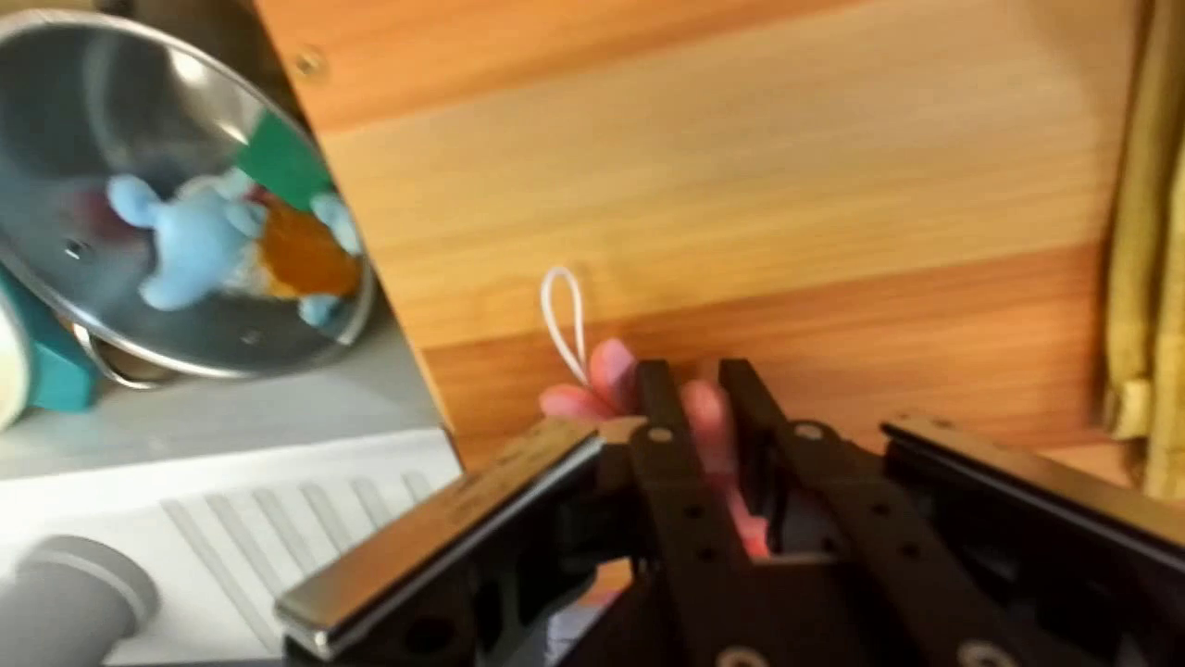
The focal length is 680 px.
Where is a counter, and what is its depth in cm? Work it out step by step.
Location: (741, 176)
Endpoints: (366, 240), (1103, 240)
Size in the image = 1103 - 366 = 737 px
Real size ≈ 17.2 cm
Distance = focal length × real size / size in the image = 680 × 17.2 / 737 = 15.9 cm
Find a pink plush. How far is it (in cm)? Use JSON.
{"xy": [707, 421], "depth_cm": 15.1}
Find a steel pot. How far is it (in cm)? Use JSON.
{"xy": [52, 120], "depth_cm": 22.7}
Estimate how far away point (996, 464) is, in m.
0.111
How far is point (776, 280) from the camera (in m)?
0.165
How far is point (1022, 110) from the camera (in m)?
0.138
